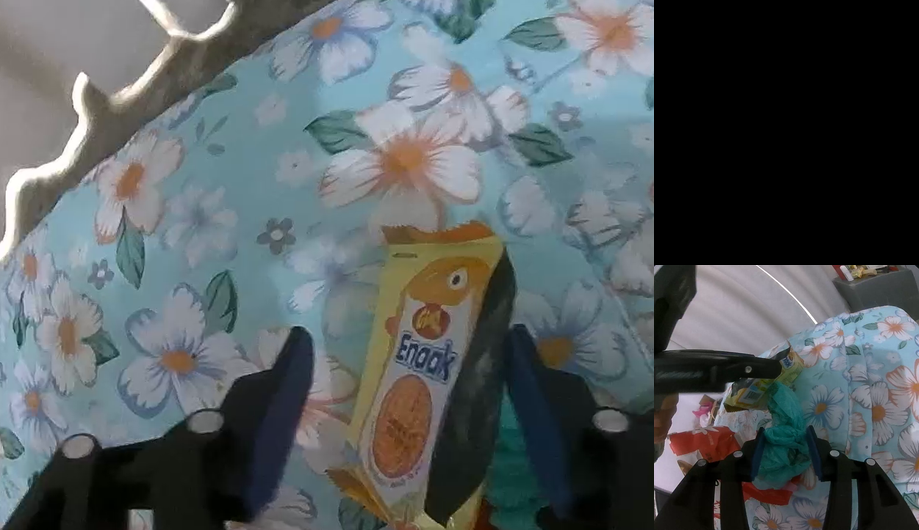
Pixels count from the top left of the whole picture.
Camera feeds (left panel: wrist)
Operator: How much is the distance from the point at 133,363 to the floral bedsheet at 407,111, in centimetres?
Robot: Around 19 cm
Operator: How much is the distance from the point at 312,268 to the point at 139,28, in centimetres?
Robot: Around 84 cm
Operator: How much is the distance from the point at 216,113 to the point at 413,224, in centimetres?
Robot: Around 12 cm
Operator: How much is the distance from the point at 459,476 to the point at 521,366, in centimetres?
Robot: Around 3 cm
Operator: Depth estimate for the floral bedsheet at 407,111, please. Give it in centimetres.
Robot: Around 19 cm
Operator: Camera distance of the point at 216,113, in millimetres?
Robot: Around 221 mm
